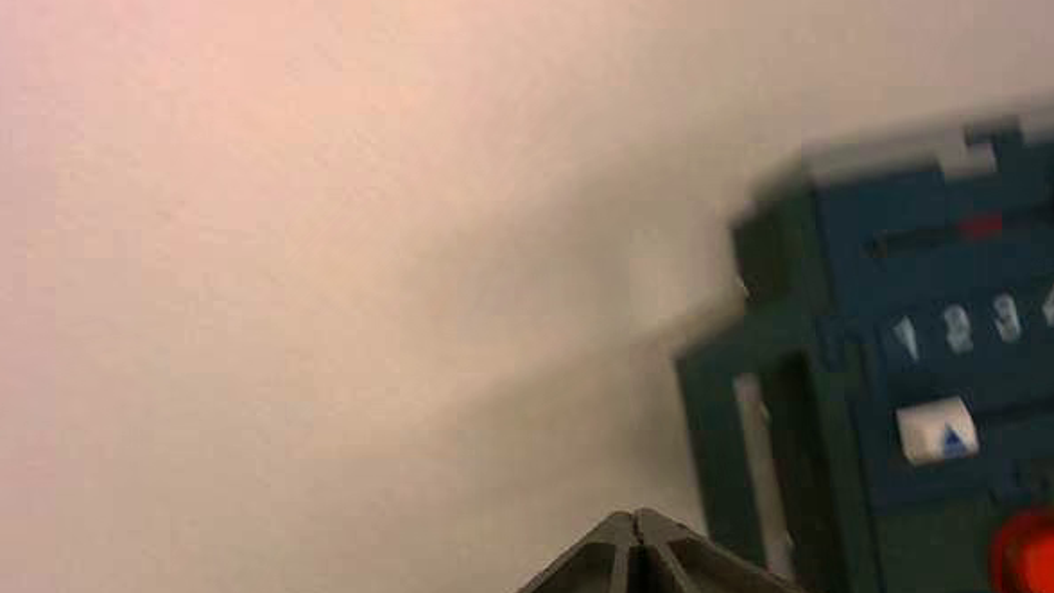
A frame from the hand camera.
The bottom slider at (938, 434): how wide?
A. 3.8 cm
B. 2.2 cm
B.
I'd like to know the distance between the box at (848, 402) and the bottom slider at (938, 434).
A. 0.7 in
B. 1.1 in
B.
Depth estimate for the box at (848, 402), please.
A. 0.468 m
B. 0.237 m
B.
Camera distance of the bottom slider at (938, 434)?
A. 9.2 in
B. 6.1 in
A.
